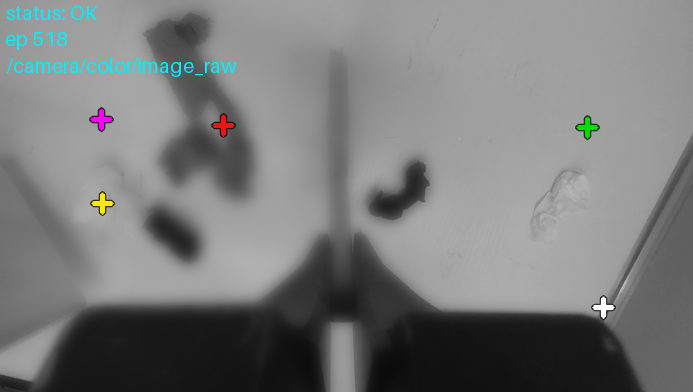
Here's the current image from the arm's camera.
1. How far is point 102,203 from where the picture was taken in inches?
About 12.6 in.
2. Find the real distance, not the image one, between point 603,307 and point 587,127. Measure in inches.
About 7.7 in.
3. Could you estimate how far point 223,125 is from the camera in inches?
About 12.1 in.
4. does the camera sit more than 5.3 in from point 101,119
Yes.
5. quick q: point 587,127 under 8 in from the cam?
No.
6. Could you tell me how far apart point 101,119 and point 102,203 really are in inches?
About 3.0 in.
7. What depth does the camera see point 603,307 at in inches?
About 14.9 in.
